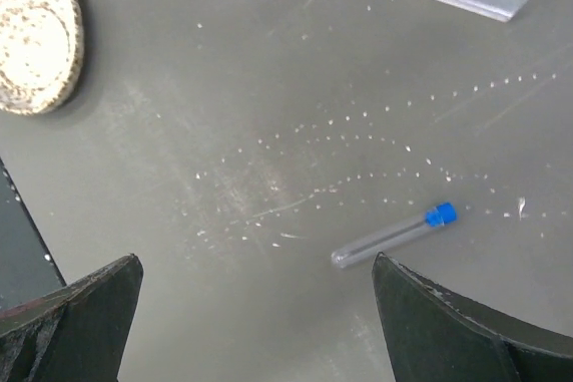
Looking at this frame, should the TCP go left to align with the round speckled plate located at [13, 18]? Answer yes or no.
yes
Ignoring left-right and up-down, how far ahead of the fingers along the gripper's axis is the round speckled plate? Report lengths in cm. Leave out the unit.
23.3
